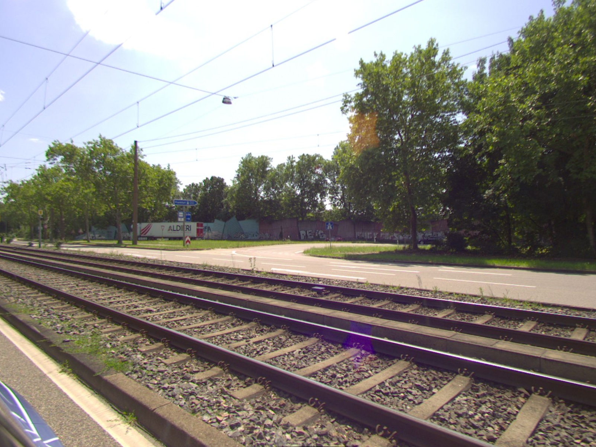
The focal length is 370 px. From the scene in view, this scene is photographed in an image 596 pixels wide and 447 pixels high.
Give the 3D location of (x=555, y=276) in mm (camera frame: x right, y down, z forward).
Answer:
(8732, 1758, 12180)

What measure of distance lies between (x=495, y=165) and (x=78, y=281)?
2602 cm

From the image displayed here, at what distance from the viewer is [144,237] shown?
266 ft

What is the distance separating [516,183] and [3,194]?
91.5m

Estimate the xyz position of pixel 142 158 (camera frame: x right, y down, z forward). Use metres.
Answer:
(-19.46, -7.95, 47.78)

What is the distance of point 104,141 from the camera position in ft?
150

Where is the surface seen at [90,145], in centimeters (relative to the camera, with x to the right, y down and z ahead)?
(-2466, -902, 4554)

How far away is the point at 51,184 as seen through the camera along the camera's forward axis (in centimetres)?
6127

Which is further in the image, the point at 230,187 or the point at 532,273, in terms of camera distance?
the point at 230,187

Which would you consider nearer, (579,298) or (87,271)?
(579,298)

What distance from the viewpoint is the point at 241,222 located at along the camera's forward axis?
8031 centimetres

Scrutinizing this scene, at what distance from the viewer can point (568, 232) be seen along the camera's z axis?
2321 cm

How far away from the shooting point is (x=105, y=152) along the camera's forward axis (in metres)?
44.2

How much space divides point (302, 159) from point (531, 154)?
57.7m

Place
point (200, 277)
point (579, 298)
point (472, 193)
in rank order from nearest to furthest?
point (579, 298), point (200, 277), point (472, 193)

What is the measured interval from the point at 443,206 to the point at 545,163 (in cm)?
825

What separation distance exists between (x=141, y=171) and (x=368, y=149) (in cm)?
3281

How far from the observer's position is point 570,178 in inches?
884

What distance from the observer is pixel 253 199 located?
254 feet

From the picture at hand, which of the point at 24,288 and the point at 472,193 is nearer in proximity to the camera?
the point at 24,288

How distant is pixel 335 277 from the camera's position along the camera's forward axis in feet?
38.4

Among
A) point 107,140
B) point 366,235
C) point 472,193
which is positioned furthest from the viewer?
point 366,235

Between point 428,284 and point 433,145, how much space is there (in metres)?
20.1
